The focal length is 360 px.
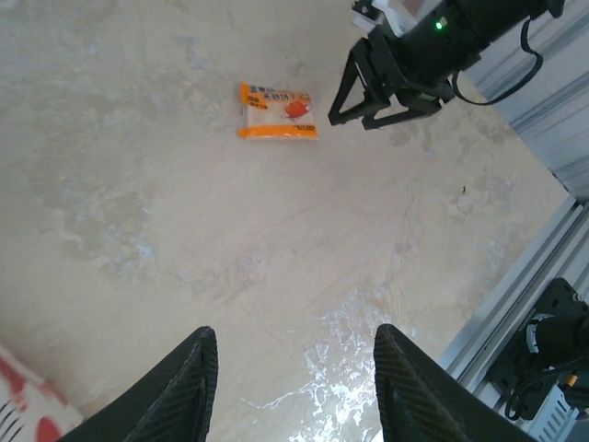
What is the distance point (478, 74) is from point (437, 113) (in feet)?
0.593

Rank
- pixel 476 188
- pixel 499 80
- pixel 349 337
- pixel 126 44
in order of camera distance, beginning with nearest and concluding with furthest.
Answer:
1. pixel 349 337
2. pixel 126 44
3. pixel 476 188
4. pixel 499 80

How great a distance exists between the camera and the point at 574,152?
0.603 m

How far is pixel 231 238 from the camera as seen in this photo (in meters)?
0.400

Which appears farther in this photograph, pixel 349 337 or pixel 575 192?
pixel 575 192

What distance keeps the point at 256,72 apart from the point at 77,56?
214 mm

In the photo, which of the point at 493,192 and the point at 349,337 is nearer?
the point at 349,337

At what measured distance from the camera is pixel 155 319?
353 mm

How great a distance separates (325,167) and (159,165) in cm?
20.1

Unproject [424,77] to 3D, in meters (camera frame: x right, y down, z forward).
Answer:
(0.123, -0.129, 0.326)

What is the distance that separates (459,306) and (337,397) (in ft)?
0.652

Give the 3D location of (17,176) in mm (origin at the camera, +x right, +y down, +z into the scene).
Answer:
(-276, -43, 358)

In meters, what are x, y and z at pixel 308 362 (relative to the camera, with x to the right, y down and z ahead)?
(0.019, 0.153, 0.381)

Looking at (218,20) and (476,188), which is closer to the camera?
(218,20)

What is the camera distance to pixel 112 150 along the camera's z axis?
0.393m

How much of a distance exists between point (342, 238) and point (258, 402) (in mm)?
204

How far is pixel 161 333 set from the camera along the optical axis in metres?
0.350

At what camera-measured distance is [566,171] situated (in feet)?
2.058

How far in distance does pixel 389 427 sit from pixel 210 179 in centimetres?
36.4

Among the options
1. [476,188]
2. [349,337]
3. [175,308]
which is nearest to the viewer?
[175,308]

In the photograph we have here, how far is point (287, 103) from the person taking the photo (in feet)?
1.510

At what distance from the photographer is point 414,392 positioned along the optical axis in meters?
0.068

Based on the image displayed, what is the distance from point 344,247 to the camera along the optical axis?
435 mm
